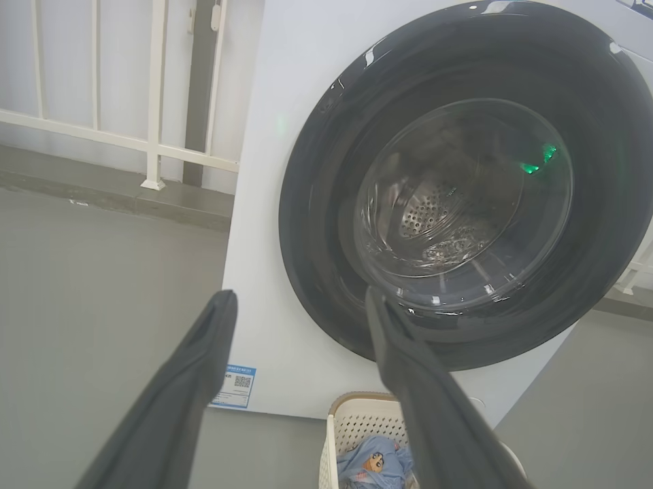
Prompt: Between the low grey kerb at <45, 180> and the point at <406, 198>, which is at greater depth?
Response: the low grey kerb at <45, 180>

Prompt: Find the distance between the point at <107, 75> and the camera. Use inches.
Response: 44.0 inches

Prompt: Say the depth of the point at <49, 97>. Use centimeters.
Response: 112.4 centimeters

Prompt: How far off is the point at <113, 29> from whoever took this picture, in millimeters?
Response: 1062 millimeters

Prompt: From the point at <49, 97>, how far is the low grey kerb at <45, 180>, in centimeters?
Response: 29.3 centimeters

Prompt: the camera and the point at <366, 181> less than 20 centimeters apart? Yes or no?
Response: no

